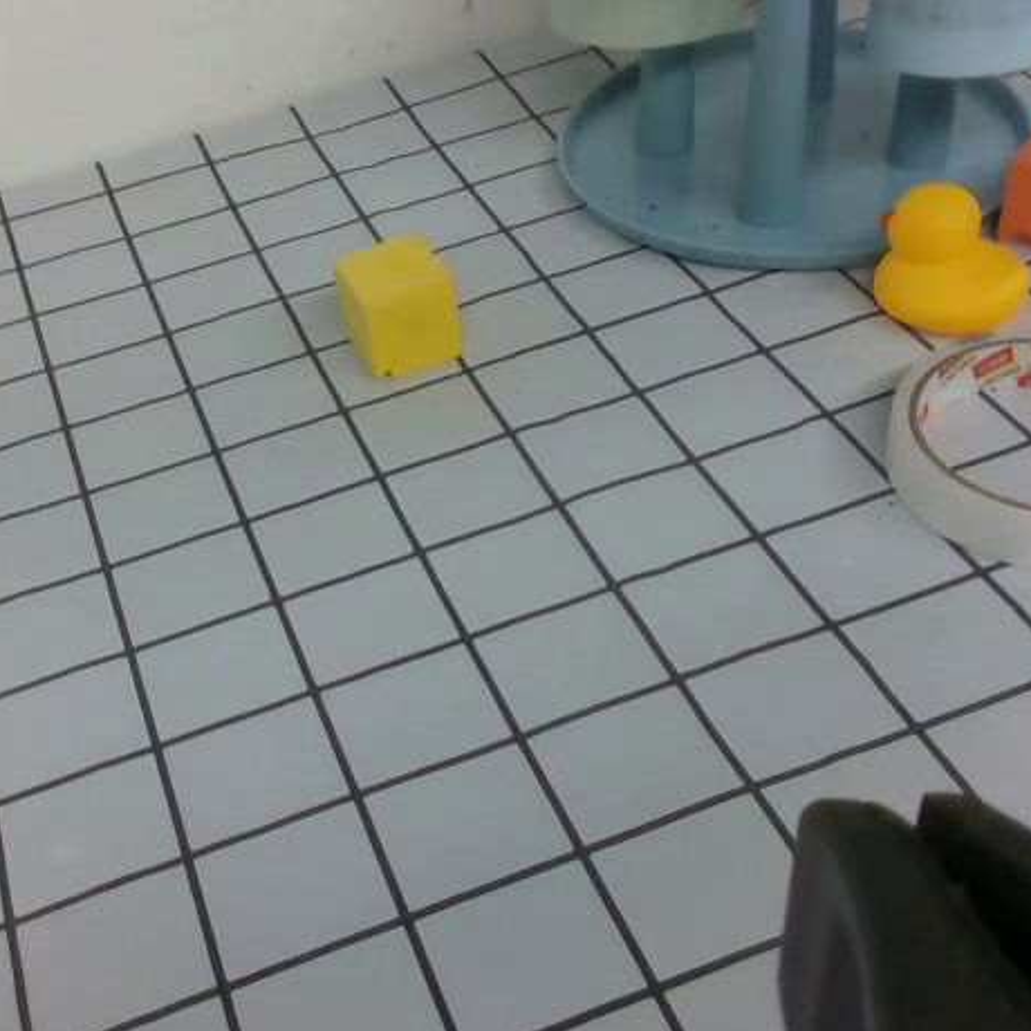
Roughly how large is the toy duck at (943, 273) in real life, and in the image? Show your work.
Real size ≈ 5.1 cm
Endpoints: (895, 210), (988, 331)
Size in pixels = √((988 - 895)² + (331 - 210)²) = 153 px
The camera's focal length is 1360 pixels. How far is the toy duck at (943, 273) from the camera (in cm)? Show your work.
Depth = focal length · real size / size in pixels = 1360 · 5.1 / 153 = 45.3 cm
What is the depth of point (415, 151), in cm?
61.3
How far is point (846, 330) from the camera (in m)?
0.484
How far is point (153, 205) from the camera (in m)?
0.608
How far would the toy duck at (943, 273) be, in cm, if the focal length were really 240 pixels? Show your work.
Depth = focal length · real size / size in pixels = 240 · 5.1 / 153 = 8.0 cm
